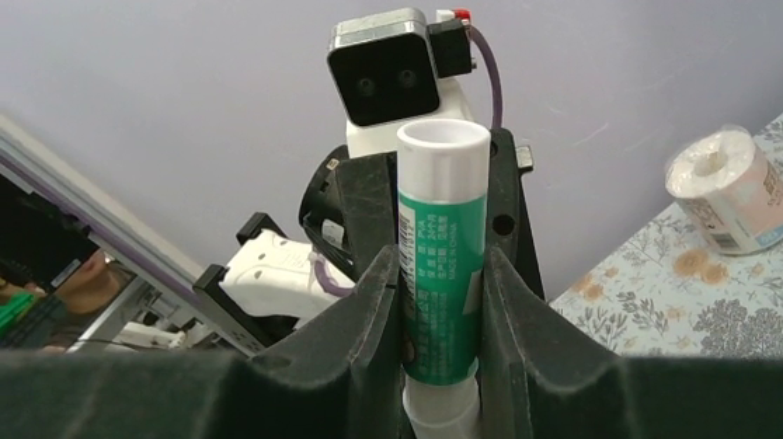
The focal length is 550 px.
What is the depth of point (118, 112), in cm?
70.2
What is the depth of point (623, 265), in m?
0.773
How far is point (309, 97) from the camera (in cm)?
72.7
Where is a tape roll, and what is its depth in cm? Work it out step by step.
Location: (724, 183)
Edge pixels: (694, 143), (771, 246)
Apparent span = √((771 - 694)² + (246 - 143)²) = 129 px
Real span ≈ 14.5 cm
Distance = focal length · real span / apparent span = 550 · 14.5 / 129 = 61.8 cm
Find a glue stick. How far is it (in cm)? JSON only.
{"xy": [444, 153], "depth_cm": 10.5}
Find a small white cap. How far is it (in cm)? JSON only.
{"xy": [444, 413], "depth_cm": 13.2}
